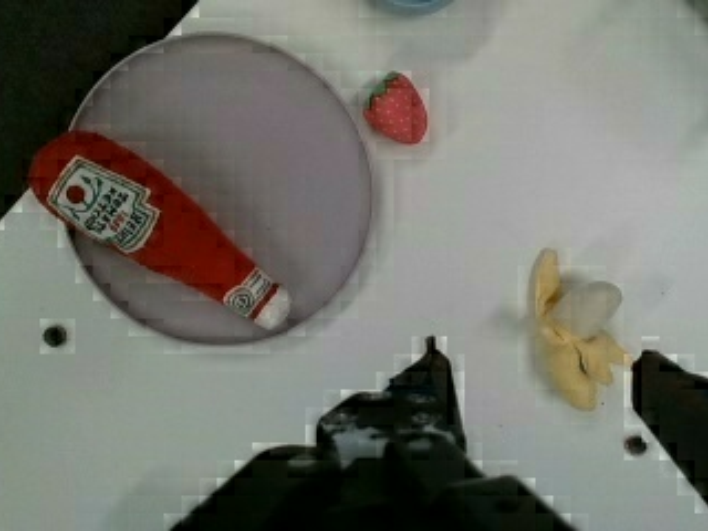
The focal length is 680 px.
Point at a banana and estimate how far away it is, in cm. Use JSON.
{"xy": [574, 337], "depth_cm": 53.8}
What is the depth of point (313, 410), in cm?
54.8
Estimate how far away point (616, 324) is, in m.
0.552
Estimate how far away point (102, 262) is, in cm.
53.4
